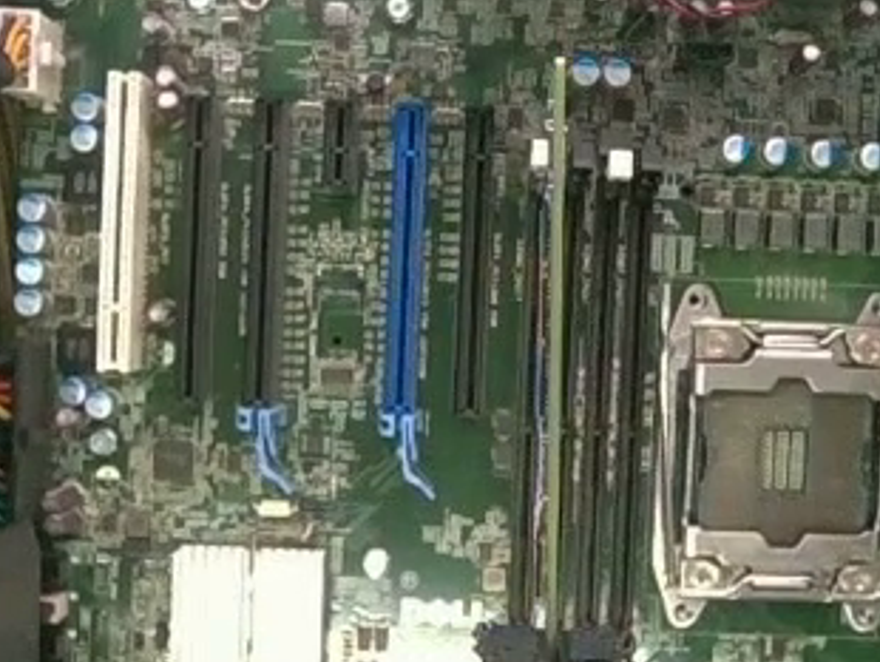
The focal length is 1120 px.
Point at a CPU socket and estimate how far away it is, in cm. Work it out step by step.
Position in the image: (784, 492)
Edges: (786, 322), (786, 598)
Size in pixels = 598 - 322 = 276 px
Real size ~ 8.3 cm
Distance = focal length * real size / size in pixels = 1120 * 8.3 / 276 = 33.7 cm
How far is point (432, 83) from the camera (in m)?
0.332
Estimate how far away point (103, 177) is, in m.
0.316
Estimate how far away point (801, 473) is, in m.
0.335
